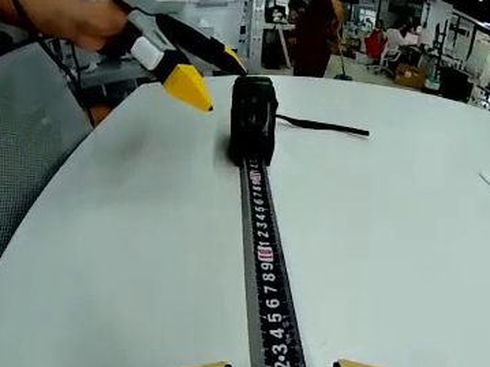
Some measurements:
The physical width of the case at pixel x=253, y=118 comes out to 0.043 meters.
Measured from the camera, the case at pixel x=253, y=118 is 0.261 meters away.
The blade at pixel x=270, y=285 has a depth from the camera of 0.172 meters.
